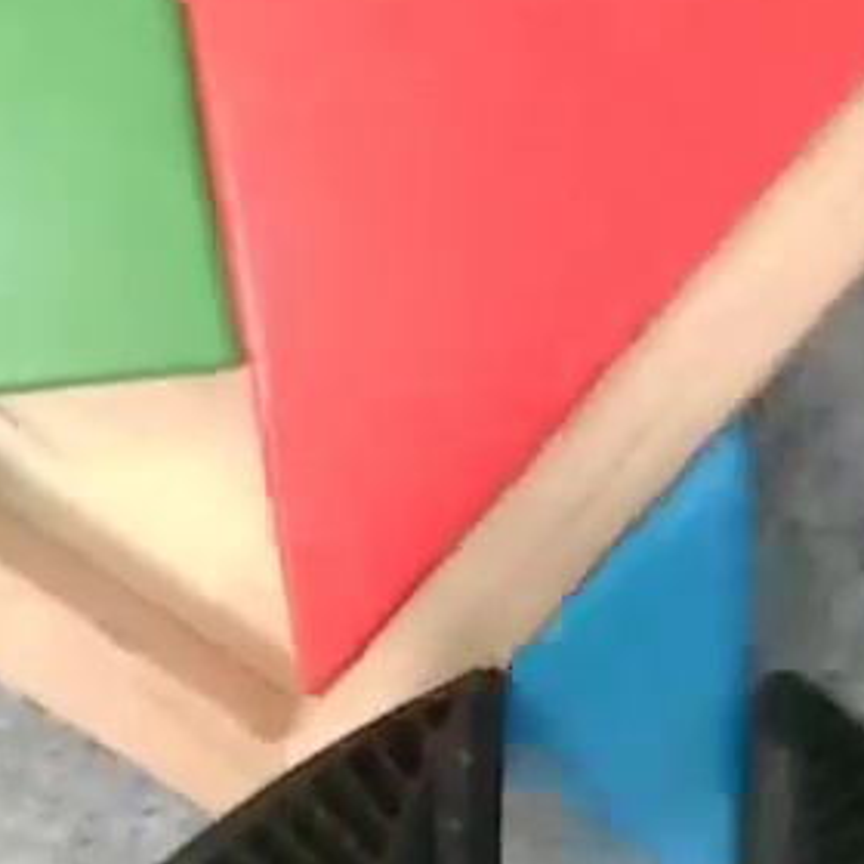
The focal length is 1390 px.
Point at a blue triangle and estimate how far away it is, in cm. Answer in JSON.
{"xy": [627, 698], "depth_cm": 11.9}
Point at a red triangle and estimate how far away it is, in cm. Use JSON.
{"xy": [523, 20], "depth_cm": 9.9}
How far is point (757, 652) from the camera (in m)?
0.126
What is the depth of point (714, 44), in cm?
10.0
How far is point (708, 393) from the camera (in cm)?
10.8
